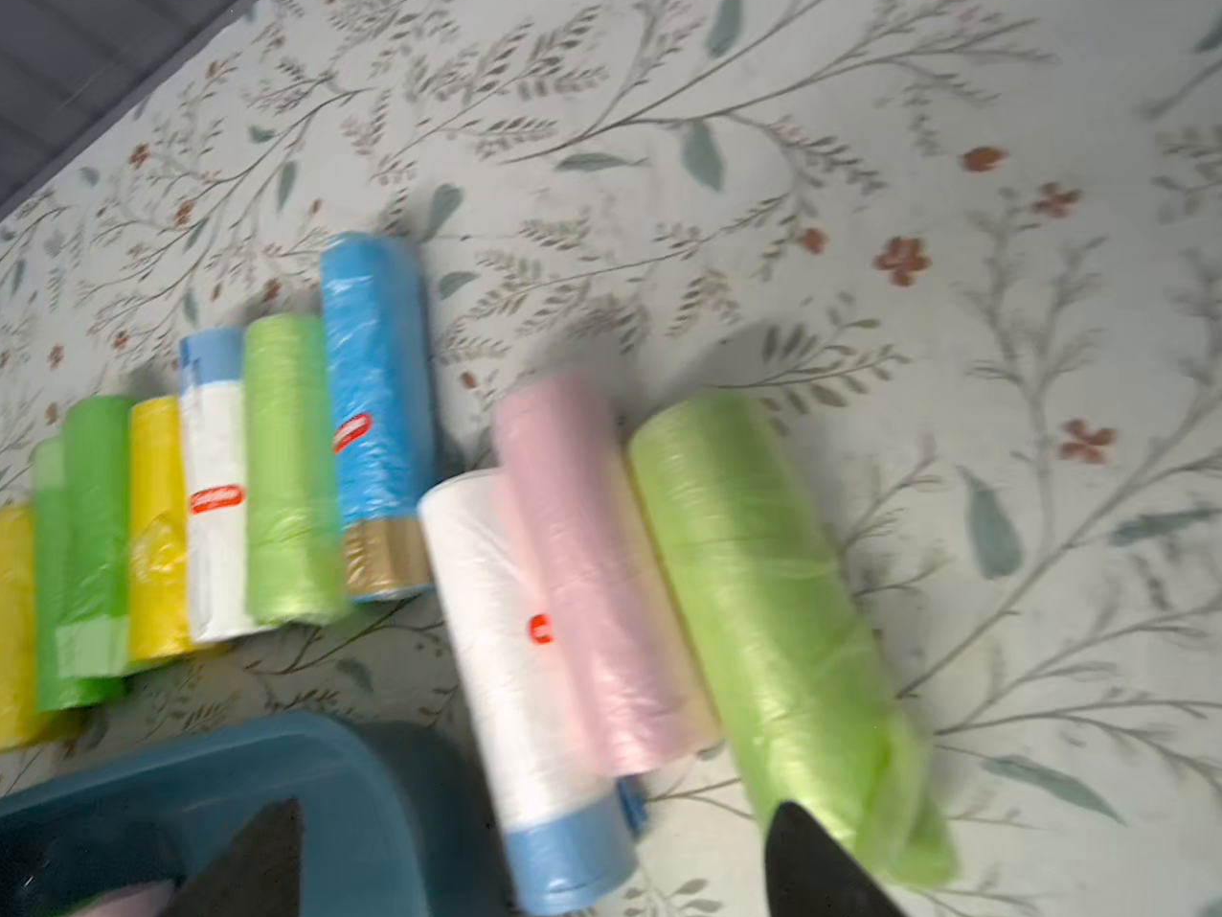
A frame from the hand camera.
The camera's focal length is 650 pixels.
Of the pale green roll located at (x=96, y=433) and the pink roll located at (x=638, y=689), how many sit further left in the photo than the pink roll located at (x=638, y=689): one or none?
One.

A person facing the same way as the camera: which side of the pale green roll located at (x=96, y=433) is the pink roll located at (x=638, y=689) on for them, right or left?
Right.

Which wording, farther from or closer to, turns 'the pink roll located at (x=638, y=689) is ___ the lens than the pale green roll located at (x=96, y=433)' into an incorrect statement?
Farther from.

If the pale green roll located at (x=96, y=433) is ranked as more distant from the camera than the pink roll located at (x=638, y=689), is that ranking wrong or correct?
Correct.

